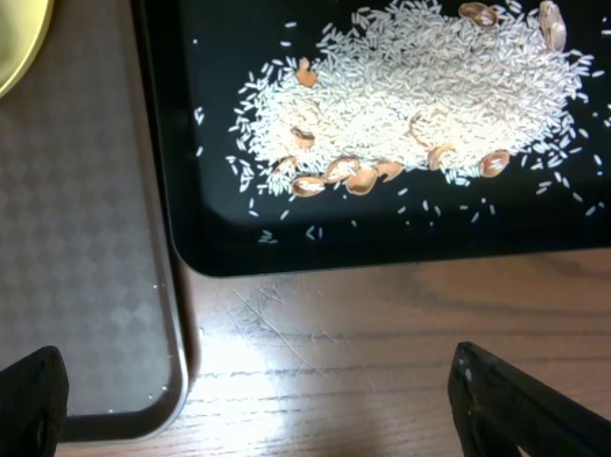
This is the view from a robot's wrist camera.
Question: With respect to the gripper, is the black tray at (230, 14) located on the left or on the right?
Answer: Left

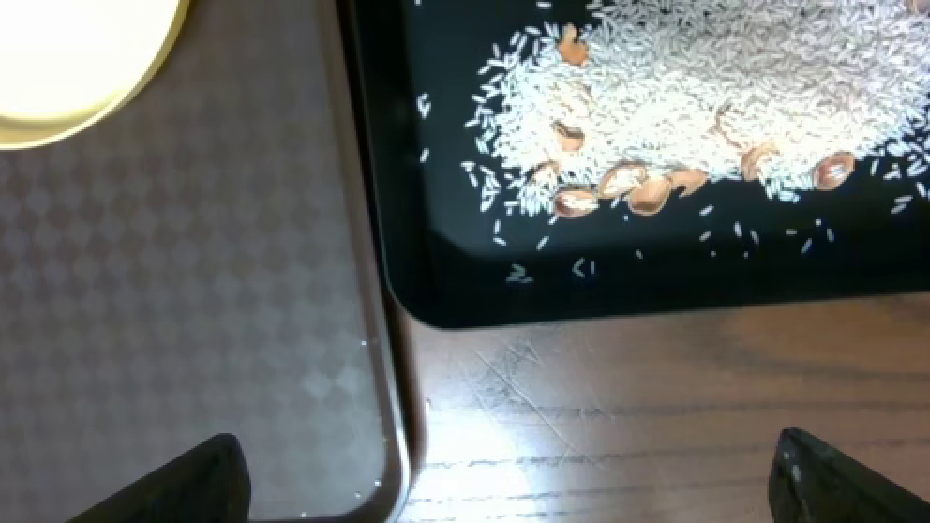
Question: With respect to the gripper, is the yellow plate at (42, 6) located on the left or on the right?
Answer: Left

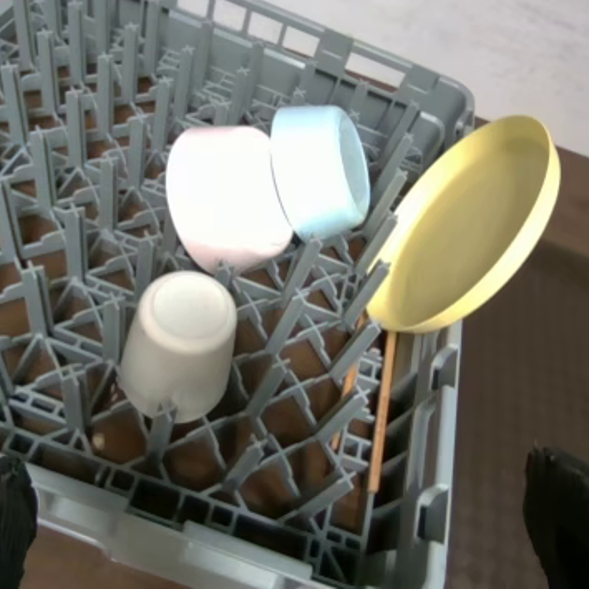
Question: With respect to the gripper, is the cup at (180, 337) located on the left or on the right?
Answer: Left

